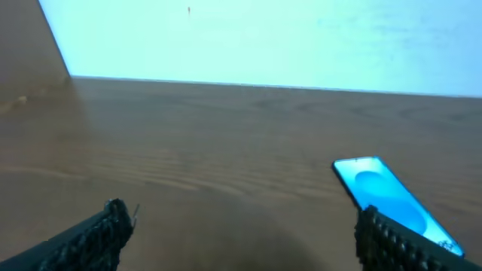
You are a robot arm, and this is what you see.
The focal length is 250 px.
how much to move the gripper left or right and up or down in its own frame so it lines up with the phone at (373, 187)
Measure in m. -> You'd move 0.170 m right and 0.126 m down.
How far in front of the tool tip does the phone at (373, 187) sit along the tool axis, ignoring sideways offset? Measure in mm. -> 183 mm or so.
